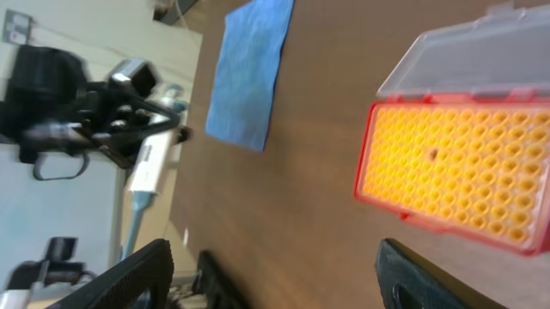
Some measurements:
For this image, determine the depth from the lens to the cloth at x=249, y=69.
22.6 inches
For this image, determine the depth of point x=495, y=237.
6.2 inches
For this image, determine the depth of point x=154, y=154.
12.0 inches
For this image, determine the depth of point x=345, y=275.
12.3 inches
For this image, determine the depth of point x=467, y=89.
7.3 inches
